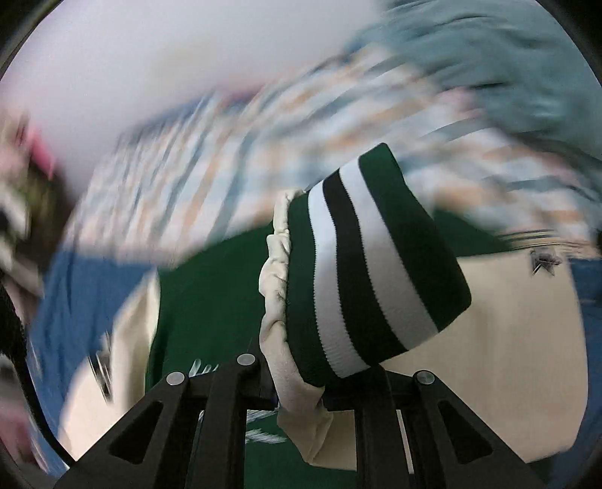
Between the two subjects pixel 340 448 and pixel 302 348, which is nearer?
pixel 302 348

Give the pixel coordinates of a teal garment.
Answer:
(489, 56)

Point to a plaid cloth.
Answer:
[233,151]

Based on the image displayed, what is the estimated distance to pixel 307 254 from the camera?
0.072 metres

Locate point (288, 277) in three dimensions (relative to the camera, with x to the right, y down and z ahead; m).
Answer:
(-0.005, 0.007, 0.078)

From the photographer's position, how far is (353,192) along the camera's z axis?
65 mm

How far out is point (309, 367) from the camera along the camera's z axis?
0.197 ft

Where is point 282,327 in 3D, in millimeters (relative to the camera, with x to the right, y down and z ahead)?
(-6, 22, 70)

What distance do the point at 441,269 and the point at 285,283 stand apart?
4.9 cm

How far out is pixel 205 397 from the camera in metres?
0.062

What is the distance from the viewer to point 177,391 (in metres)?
0.058

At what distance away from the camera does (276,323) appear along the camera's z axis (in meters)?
0.071

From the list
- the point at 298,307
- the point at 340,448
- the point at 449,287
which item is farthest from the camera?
the point at 340,448

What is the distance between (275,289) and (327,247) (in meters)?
0.025

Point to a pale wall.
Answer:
(151, 56)

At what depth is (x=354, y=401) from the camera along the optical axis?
0.061m

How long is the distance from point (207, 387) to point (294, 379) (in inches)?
1.24

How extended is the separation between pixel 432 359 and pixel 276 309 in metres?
0.133

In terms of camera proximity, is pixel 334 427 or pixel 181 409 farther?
pixel 334 427

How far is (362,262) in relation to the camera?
0.055 meters
